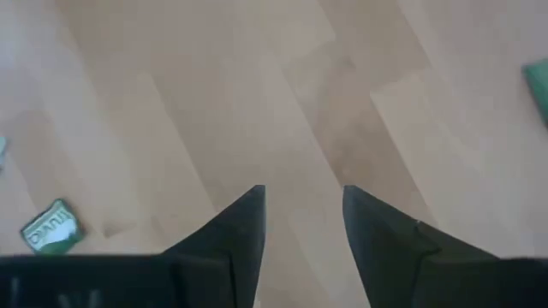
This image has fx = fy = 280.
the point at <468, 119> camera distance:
0.192 metres.
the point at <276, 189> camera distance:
0.207 metres.
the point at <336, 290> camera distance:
0.202 metres.
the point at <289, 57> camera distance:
0.207 metres.
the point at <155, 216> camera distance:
0.218 metres.
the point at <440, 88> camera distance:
0.194 metres.
